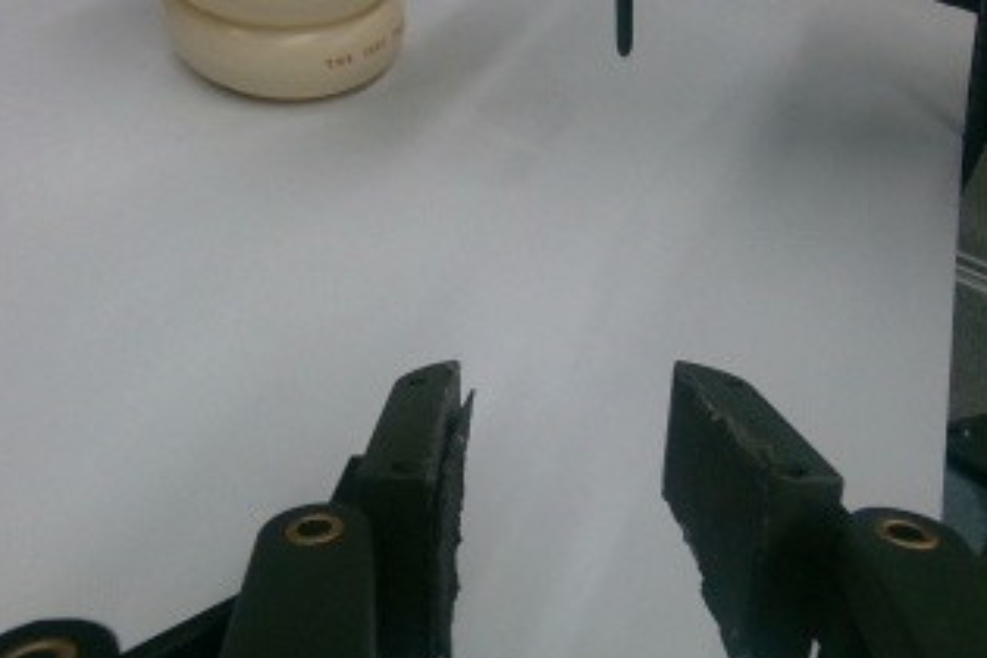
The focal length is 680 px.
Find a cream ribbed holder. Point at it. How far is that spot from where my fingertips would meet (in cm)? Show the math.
Where the fingertips would meet: at (569, 415), depth ≈ 11.2 cm
Cream ribbed holder: at (274, 48), depth ≈ 26.5 cm
Forward = object depth - fingertip depth = 26.5 - 11.2 = 15.3 cm
Right of the fingertips ≈ -10.1 cm
Down from the fingertips ≈ -13.5 cm
Distance = √(forward² + right² + down²) = √(15.3² + (-10.1)² + (-13.5)²) = 22.8 cm
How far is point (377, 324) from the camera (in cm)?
22.7
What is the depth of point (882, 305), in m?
0.263
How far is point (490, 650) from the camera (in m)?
0.172
